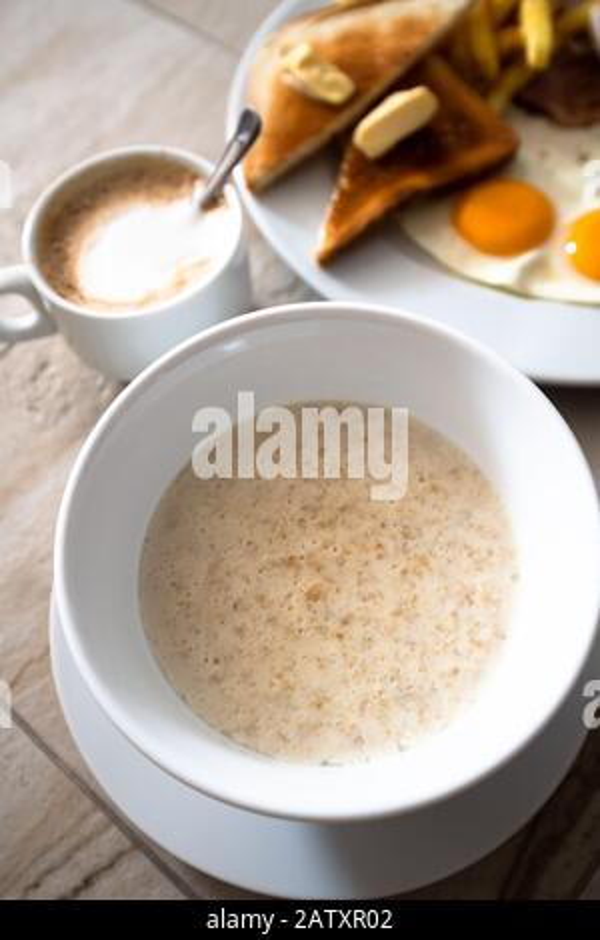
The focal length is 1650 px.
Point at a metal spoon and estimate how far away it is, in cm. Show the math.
Pixel: (231, 157)
Endpoints: (201, 209), (255, 111)
Size in the image = √((255 - 201)² + (209 - 111)²) = 112 px
Physical size ≈ 4.5 cm
Distance from the camera = focal length · physical size / size in the image = 1650 · 4.5 / 112 = 66.3 cm
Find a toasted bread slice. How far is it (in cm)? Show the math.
Pixel: (417, 159)
Endpoints: (317, 251), (487, 105)
Size in the image = √((487 - 317)² + (251 - 105)²) = 224 px
Physical size ≈ 9.6 cm
Distance from the camera = focal length · physical size / size in the image = 1650 · 9.6 / 224 = 70.7 cm
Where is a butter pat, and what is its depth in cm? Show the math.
Pixel: (395, 121)
Endpoints: (357, 147), (433, 93)
Size in the image = √((433 - 357)² + (147 - 93)²) = 93 px
Physical size ≈ 3.9 cm
Distance from the camera = focal length · physical size / size in the image = 1650 · 3.9 / 93 = 69.2 cm
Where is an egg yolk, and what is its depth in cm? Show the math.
Pixel: (505, 217)
Endpoints: (453, 215), (553, 219)
Size in the image = √((553 - 453)² + (219 - 215)²) = 100 px
Physical size ≈ 4.2 cm
Distance from the camera = focal length · physical size / size in the image = 1650 · 4.2 / 100 = 69.3 cm
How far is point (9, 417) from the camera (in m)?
0.686
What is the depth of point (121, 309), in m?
0.648
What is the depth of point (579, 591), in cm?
52.6
